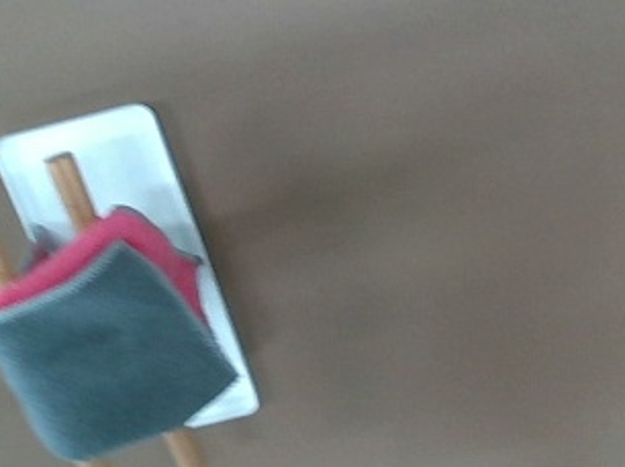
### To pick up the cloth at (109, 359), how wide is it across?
9.9 cm

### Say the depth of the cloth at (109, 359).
42.0 cm

